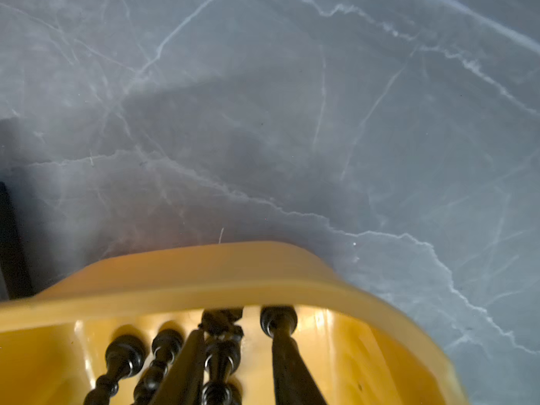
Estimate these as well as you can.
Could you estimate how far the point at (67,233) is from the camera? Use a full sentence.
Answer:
The z-distance from the camera to the point at (67,233) is 117 mm.
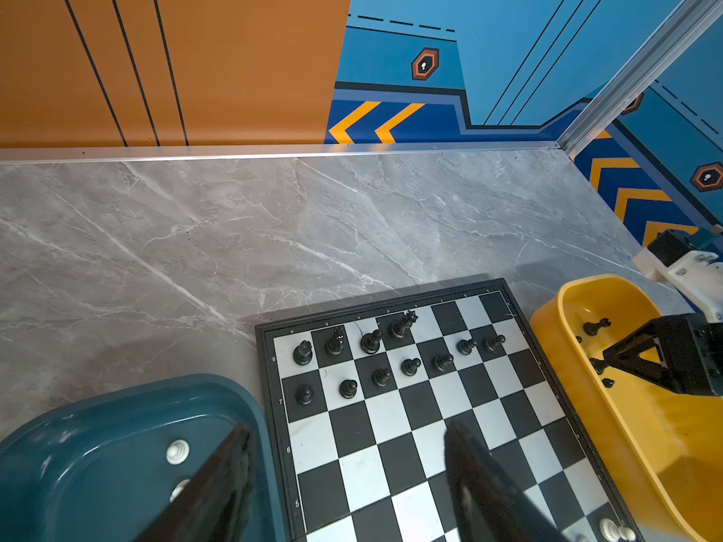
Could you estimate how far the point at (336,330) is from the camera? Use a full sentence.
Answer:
The z-distance from the camera to the point at (336,330) is 285 mm.
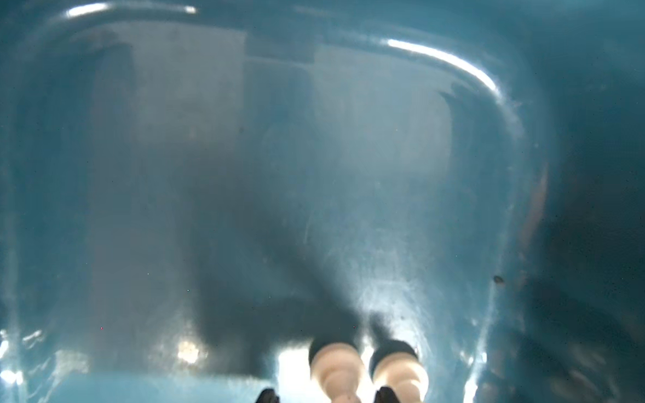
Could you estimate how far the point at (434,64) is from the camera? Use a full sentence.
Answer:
The z-distance from the camera to the point at (434,64) is 87 mm.
